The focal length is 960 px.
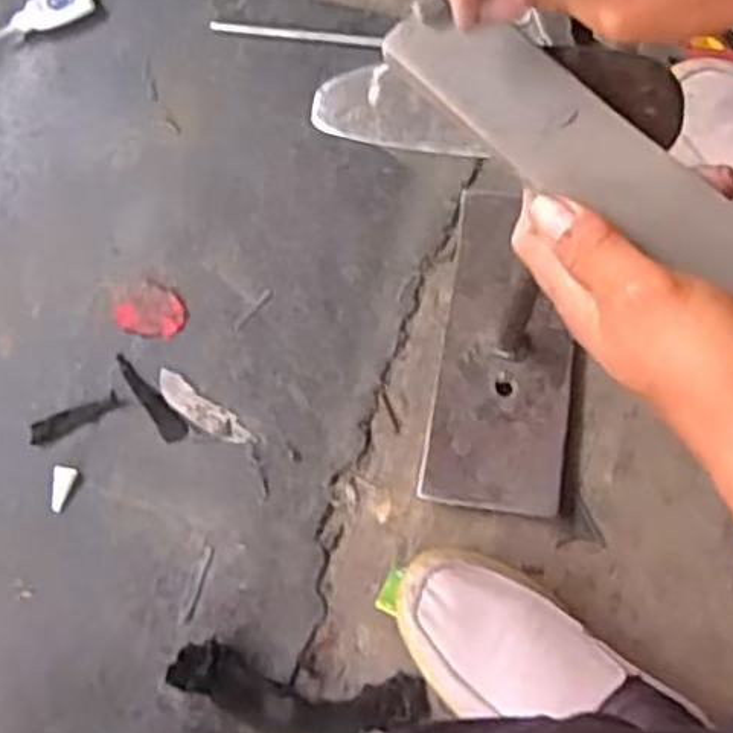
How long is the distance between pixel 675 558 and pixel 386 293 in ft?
0.93

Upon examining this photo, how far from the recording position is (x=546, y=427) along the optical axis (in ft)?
2.32

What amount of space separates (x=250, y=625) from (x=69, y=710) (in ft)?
0.46

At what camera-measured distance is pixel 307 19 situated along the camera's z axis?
2.618ft

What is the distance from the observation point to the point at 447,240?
0.75 m

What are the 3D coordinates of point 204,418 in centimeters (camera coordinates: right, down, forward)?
(-12.2, 3.6, 73.0)

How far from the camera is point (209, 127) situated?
2.563 ft

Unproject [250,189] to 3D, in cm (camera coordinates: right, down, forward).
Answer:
(-9.5, -14.7, 77.0)

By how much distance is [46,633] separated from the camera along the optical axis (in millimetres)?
709

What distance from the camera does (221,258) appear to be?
2.494 ft

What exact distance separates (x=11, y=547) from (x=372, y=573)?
0.26 metres

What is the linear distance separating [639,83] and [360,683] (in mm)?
460

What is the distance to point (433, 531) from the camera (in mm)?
707

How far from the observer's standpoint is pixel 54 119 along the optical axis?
79.3 centimetres

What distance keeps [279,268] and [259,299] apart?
0.096 ft

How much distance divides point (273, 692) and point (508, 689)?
0.16 m

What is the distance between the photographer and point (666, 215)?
36.6cm

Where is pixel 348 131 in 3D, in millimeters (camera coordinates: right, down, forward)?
(-8, -106, 420)
